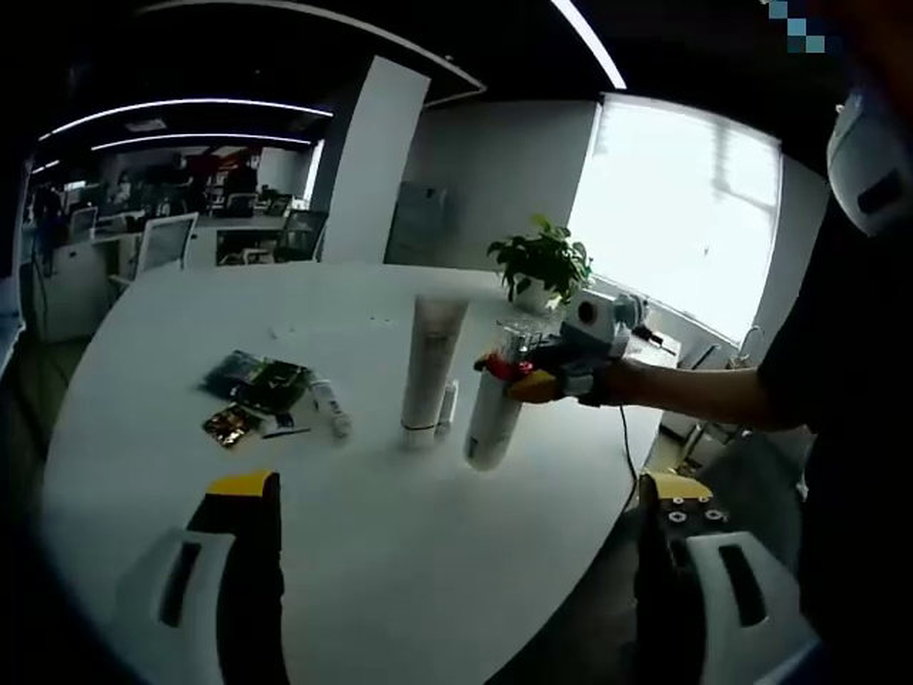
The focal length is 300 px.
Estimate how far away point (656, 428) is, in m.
0.51
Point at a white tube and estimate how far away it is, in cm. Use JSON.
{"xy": [495, 413], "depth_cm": 28.3}
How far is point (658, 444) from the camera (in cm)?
186.7
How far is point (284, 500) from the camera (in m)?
0.22
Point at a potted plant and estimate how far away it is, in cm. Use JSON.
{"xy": [547, 267], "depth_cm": 101.9}
